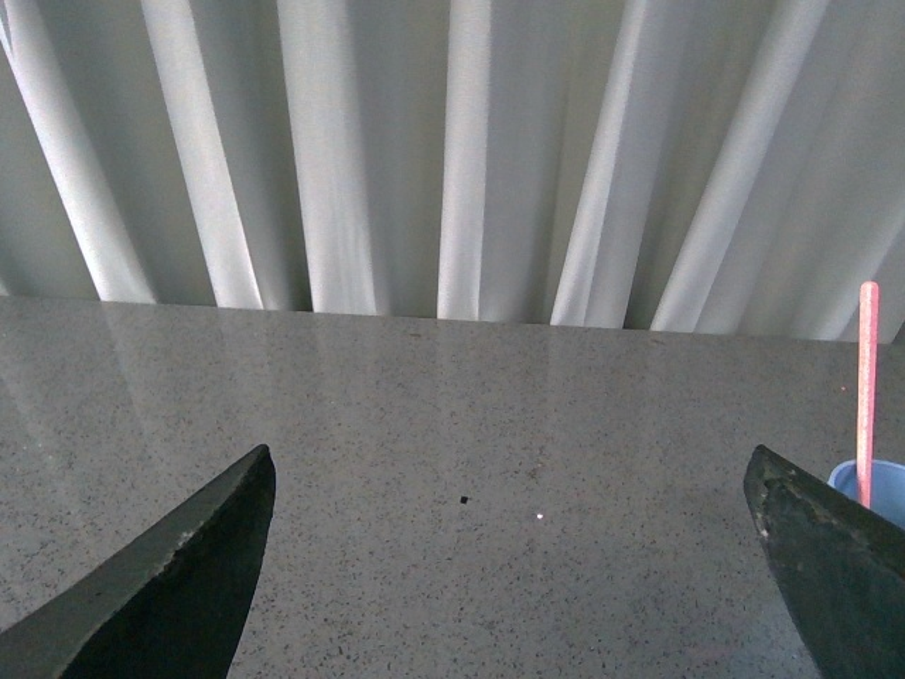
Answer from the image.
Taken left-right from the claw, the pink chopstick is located 210mm right.
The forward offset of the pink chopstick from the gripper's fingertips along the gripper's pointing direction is 152mm.
